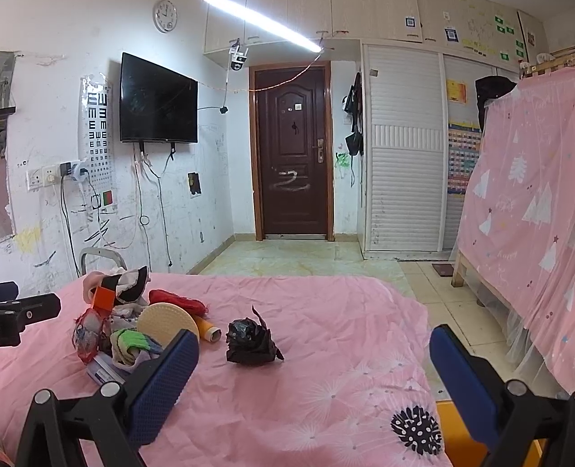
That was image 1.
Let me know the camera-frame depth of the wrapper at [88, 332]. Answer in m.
The depth is 0.21 meters.
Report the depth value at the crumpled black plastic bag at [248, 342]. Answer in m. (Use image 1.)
I'd estimate 0.23 meters.
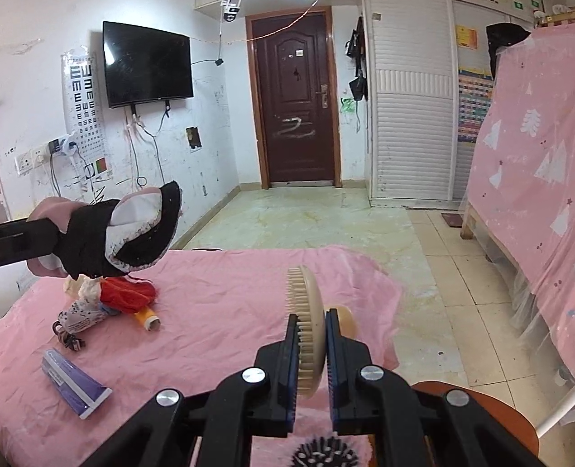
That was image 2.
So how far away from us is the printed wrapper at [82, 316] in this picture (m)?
Approximately 0.25 meters.
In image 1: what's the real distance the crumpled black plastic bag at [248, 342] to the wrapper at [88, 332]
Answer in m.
approx 0.17 meters
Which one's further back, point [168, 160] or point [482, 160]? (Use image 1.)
point [168, 160]
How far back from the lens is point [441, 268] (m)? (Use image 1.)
Estimated at 2.18 meters.
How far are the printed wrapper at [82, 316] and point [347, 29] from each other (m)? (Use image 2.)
The distance is about 3.04 meters.
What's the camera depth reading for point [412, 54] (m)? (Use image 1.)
It's roughly 1.95 meters from the lens.
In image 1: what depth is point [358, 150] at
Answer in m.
Roughly 2.34 meters from the viewpoint.
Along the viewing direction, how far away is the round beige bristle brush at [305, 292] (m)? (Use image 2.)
I'd estimate 0.12 meters.
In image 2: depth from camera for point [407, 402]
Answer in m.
About 0.06 meters.
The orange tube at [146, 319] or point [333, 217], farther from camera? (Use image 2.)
Point [333, 217] is further.
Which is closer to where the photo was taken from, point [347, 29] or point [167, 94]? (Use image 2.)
Point [167, 94] is closest.
